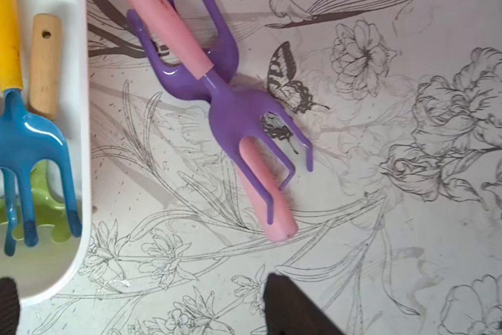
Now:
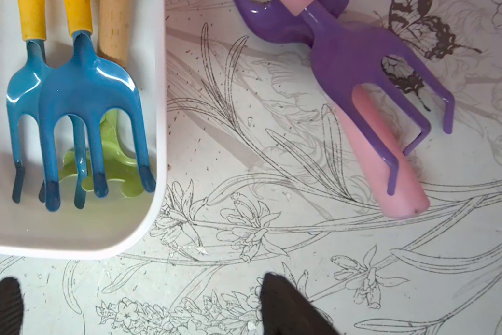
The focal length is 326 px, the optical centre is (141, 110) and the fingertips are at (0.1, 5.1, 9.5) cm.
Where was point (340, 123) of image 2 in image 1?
[234, 165]
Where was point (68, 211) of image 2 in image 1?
out of view
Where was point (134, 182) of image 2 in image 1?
[63, 227]
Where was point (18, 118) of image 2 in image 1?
out of view
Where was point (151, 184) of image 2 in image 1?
[78, 229]
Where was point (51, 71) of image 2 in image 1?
out of view
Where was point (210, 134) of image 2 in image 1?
[131, 177]
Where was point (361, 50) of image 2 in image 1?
[246, 107]
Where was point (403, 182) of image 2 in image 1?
[278, 213]
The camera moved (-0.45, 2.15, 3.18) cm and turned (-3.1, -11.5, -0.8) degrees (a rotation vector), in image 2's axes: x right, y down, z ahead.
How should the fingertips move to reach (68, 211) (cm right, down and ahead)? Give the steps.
In image 1: out of view, so can't triangulate
Depth by eye ~ 23.4 cm
Right of the camera ~ -5.2 cm
Down from the camera ~ 6.7 cm
Offset = (right, down, depth) - fingertips = (-5.2, 6.7, 23.4) - (0.1, 5.1, 9.5) = (-5.3, 1.6, 13.9) cm
Would the fingertips close on that exact spot? no
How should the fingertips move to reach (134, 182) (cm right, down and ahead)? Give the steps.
In image 1: (63, 227)
Lens distortion: small, but non-square pixels can throw off triangulation
Depth by eye ~ 22.9 cm
Right of the camera ~ -0.5 cm
Down from the camera ~ 4.7 cm
Offset = (right, down, depth) - fingertips = (-0.5, 4.7, 22.9) - (0.1, 5.1, 9.5) = (-0.6, -0.4, 13.4) cm
Would the fingertips close on that exact spot? no
